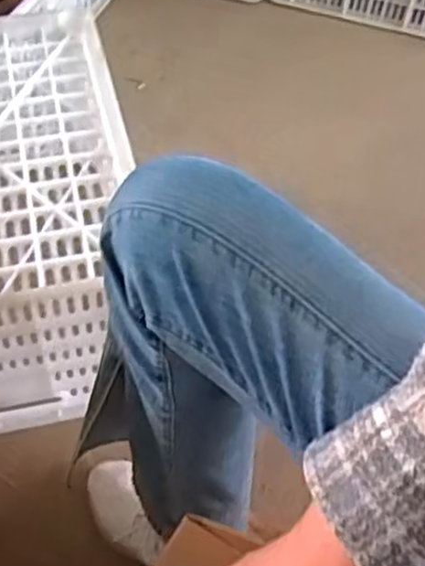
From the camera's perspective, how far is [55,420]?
0.912 m

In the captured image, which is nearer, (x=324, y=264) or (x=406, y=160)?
(x=324, y=264)

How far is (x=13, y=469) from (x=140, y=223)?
0.537 metres

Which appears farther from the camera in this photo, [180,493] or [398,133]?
[398,133]

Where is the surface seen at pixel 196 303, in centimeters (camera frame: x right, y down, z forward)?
(-1.2, 1.3, 47.1)

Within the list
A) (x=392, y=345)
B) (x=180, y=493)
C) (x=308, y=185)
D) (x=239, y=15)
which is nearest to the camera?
(x=392, y=345)

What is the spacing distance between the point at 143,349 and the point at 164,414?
2.68 inches

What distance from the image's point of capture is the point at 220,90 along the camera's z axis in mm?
1284

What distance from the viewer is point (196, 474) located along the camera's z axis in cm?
62.1

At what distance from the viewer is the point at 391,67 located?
4.294 ft

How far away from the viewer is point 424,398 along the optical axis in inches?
15.00

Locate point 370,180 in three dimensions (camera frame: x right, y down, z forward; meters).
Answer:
(0.253, -0.167, 1.196)

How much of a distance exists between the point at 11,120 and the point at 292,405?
545 millimetres

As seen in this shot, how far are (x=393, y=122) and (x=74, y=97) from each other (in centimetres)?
60.5

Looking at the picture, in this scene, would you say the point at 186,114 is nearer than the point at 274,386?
No

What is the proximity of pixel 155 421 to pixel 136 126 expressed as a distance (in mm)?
757

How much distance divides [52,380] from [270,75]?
0.731 m

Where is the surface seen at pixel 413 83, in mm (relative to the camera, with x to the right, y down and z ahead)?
(346, -348, 1286)

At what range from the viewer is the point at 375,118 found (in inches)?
49.16

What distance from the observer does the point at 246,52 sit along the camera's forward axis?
1.329 meters

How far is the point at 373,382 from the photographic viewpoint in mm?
453

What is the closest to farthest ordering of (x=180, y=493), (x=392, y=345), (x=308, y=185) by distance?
(x=392, y=345) < (x=180, y=493) < (x=308, y=185)

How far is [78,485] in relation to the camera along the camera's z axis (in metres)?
0.885
